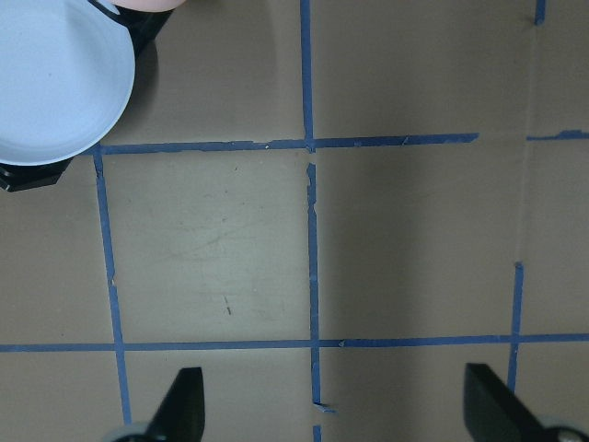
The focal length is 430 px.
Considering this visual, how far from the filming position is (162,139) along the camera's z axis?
1.563 feet

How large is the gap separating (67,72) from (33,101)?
0.047m

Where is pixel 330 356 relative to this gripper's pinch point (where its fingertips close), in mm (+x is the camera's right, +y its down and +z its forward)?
(29, 106, 361)

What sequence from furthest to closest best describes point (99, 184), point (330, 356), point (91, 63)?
point (330, 356), point (99, 184), point (91, 63)

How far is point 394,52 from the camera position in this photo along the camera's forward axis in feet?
1.485

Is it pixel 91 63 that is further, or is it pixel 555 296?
pixel 555 296

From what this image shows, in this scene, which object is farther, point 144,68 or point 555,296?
point 555,296

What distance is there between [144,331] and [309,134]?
308 mm

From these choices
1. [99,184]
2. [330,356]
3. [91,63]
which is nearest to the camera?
[91,63]

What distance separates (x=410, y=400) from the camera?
1.739ft

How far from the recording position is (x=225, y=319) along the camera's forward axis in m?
0.515

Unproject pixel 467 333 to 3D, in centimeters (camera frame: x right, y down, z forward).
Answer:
(20.4, 13.3, 51.2)

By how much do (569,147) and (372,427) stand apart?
0.403 m

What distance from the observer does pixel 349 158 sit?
0.475m

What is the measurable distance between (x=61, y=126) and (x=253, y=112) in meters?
0.201

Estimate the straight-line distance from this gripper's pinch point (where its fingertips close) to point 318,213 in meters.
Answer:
0.335

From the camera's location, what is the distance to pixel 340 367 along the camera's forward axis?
52.4 cm

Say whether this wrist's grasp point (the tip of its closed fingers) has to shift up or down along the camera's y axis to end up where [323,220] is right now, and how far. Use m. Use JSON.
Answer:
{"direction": "up", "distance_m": 0.060}

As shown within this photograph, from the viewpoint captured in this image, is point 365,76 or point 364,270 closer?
point 365,76

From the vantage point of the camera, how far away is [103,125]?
0.429 m

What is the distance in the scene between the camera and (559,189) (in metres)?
0.474

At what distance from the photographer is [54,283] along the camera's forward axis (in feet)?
1.674

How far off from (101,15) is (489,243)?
0.476 meters

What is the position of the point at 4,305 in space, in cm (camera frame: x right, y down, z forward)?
(-35.6, 10.0, 51.7)

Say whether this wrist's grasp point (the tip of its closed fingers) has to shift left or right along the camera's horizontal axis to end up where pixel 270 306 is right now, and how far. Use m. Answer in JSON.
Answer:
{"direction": "left", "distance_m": 0.045}

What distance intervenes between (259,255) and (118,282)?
172mm

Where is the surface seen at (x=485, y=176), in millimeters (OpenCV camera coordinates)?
(209, -51, 474)
